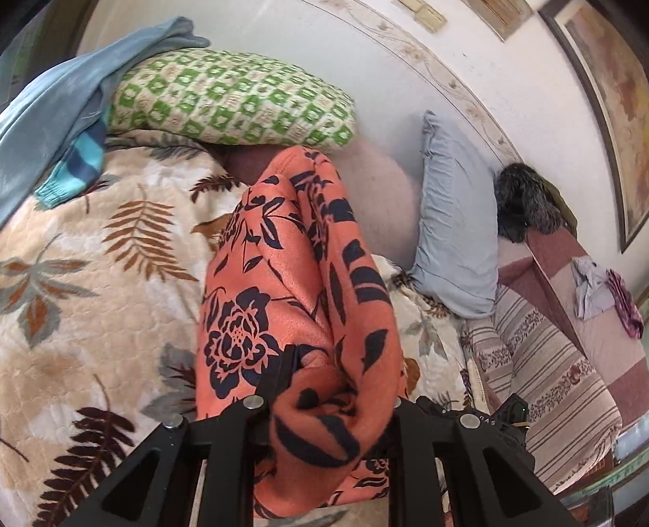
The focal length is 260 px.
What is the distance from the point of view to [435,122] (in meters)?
0.69

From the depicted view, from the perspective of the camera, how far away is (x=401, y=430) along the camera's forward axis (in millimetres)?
62

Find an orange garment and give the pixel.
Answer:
[276,290]

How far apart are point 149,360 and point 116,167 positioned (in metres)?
0.34

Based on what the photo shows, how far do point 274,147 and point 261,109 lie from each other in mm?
112

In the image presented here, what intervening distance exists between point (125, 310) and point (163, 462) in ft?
0.85

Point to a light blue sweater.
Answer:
[41, 119]

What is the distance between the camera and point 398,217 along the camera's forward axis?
2.198 ft

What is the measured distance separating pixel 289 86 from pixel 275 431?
1.891ft

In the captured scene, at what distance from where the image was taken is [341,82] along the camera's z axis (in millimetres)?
689

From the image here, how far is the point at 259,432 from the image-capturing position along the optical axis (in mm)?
67

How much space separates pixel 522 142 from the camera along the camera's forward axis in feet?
2.52

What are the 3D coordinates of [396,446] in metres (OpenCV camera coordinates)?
(0.021, 0.052, 0.060)

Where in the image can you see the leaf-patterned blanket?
(84,333)

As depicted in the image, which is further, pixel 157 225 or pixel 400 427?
pixel 157 225

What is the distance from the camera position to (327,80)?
2.247ft

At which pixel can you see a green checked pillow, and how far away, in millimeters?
(233, 102), 402 millimeters

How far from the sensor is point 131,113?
323 millimetres

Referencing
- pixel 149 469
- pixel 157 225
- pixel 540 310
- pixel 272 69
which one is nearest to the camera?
pixel 149 469

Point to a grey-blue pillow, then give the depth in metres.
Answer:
(455,226), 0.617 metres

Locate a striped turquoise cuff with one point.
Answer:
(75,170)

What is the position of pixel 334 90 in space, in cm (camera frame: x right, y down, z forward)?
(2.8, -45.3, 57.7)
